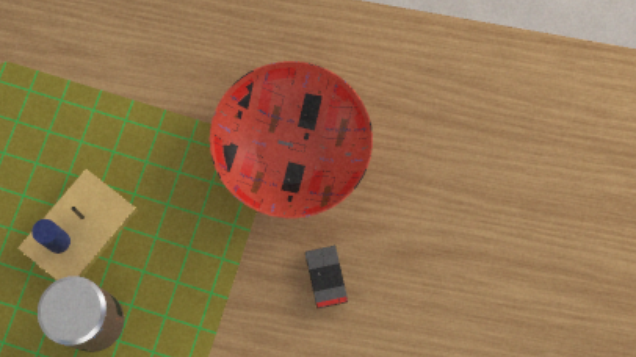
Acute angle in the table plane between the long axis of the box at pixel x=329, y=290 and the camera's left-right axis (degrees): 78°
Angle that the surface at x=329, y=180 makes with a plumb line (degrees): 51°
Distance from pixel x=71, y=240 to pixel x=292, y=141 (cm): 26.7 cm
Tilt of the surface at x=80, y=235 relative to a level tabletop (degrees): 0°
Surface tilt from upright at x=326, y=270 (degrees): 90°
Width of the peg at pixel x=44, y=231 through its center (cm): 2.6 cm
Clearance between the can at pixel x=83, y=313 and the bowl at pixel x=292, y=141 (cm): 16.4 cm
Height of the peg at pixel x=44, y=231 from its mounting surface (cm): 6.5 cm
